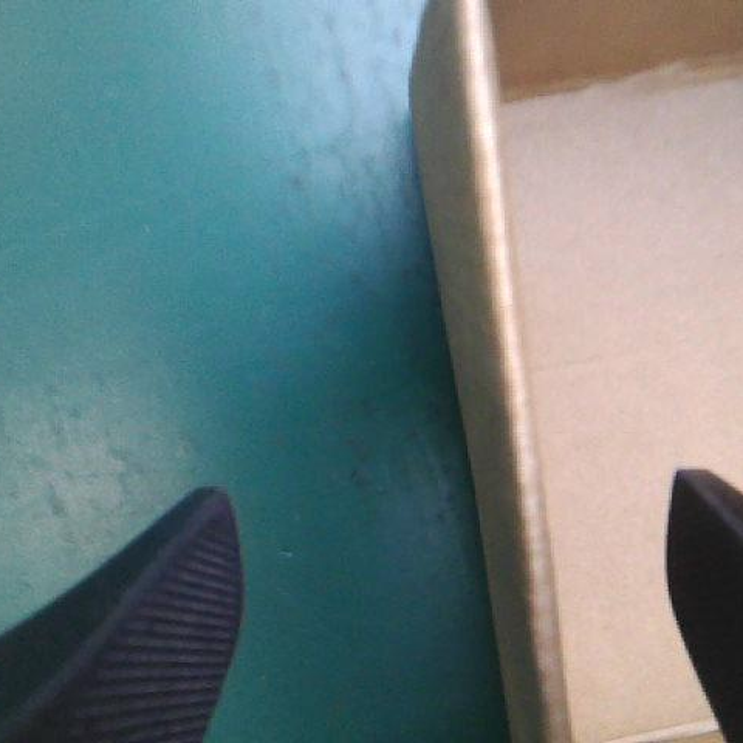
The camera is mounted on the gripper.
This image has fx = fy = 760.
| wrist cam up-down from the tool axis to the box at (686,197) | 1.4 inches up. |
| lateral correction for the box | Right. |
